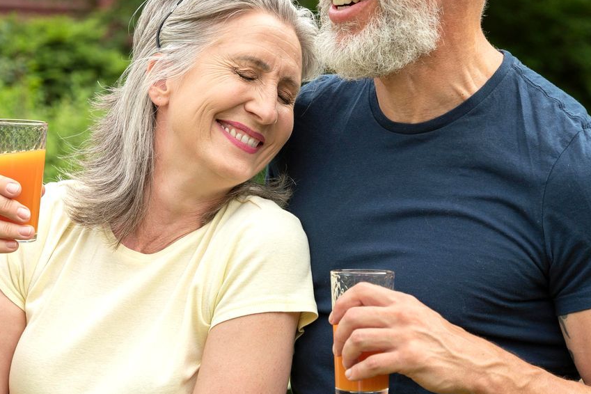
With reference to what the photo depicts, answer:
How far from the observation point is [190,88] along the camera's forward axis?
7.22 ft

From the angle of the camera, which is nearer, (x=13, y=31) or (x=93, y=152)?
(x=93, y=152)

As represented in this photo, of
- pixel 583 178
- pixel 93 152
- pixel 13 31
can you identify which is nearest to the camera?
pixel 583 178

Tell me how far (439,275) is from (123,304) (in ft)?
1.84

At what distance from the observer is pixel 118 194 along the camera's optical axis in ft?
7.42

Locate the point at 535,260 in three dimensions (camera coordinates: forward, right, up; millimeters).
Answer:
(2065, 398, -105)

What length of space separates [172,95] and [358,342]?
0.65 m

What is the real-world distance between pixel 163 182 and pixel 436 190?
1.68 feet

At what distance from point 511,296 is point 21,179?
33.1 inches

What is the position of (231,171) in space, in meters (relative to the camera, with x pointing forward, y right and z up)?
(2.17, -0.12, 0.05)

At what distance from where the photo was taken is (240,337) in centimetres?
207

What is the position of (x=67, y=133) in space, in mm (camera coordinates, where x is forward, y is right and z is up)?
(7345, -1398, 388)

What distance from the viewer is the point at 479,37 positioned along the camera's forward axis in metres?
2.25

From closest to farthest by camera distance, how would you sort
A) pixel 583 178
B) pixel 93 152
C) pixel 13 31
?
pixel 583 178 → pixel 93 152 → pixel 13 31

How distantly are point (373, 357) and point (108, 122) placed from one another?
2.72 feet

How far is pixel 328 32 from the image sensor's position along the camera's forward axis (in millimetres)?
2205

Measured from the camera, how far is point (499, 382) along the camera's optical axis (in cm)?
191

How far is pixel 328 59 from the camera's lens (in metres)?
2.19

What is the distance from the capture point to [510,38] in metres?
13.8

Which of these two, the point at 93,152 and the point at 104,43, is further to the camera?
the point at 104,43

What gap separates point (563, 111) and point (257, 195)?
0.57 m

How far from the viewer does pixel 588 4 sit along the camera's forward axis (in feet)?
45.1
